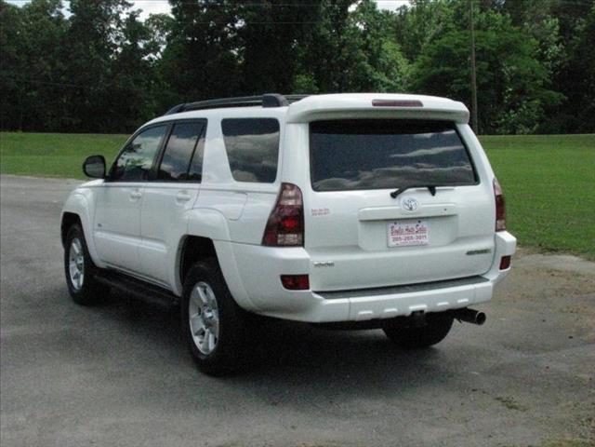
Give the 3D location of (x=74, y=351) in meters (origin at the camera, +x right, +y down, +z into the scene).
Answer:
(-1.81, 1.04, 6.43)

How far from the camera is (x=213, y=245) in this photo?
5555 millimetres

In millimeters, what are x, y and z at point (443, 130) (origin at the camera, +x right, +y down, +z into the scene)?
(1050, -663, 5668)

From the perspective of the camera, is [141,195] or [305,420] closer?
[305,420]

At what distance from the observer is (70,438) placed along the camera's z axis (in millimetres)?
4586

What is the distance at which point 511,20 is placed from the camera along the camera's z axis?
260ft

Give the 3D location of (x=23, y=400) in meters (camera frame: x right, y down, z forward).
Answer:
(-1.83, 1.19, 5.29)

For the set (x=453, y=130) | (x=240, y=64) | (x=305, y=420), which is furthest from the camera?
(x=240, y=64)

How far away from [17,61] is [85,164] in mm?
76858

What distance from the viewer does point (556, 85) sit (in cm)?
7075

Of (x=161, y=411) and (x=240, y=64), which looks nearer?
(x=161, y=411)

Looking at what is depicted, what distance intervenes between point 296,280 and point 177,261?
1.40m

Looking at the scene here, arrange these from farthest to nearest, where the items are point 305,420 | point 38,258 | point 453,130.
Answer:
point 38,258 > point 453,130 > point 305,420

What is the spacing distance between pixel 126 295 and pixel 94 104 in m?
74.0

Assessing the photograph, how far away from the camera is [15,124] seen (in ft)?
261

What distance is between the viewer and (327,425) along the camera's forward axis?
4.64 meters

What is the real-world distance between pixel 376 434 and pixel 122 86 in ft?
250

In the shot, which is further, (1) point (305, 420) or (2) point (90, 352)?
(2) point (90, 352)

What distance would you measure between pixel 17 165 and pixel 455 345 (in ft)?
109

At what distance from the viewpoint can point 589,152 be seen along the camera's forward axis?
37.6 metres

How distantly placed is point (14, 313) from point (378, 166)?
4.39 m

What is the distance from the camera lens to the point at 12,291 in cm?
880

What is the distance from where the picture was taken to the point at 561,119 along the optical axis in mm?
67562
